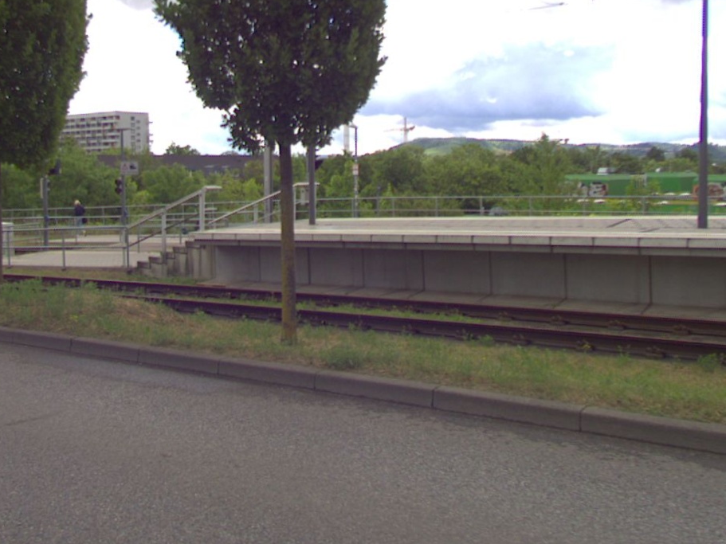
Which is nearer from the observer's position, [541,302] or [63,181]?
[541,302]

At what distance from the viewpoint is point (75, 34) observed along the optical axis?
1103 cm

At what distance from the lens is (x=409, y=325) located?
11.0m

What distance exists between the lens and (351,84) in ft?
25.7

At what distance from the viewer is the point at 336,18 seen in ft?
24.8

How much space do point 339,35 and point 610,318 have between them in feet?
18.7

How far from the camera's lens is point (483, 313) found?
40.0ft

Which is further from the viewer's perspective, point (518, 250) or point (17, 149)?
point (518, 250)

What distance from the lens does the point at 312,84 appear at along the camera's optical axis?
24.8ft

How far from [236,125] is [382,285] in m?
6.33

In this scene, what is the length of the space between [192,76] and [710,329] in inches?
279

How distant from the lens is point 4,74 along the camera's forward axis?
402 inches

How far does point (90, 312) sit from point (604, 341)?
589 cm

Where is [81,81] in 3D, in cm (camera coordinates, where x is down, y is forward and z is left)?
(-293, 1199, 446)

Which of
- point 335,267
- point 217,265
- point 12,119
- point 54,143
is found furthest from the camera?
point 217,265

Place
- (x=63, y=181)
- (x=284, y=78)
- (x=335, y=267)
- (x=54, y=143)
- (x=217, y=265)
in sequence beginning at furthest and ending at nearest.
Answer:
(x=63, y=181), (x=217, y=265), (x=335, y=267), (x=54, y=143), (x=284, y=78)

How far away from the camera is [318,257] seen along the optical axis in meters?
15.1

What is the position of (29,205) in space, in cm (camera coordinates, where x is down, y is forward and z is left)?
(-364, 4338, 1912)

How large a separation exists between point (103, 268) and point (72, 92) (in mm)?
7021

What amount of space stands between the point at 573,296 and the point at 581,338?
3.06 metres

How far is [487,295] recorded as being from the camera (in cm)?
1338

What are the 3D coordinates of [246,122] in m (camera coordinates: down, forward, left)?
(-1.52, 8.16, 1.21)
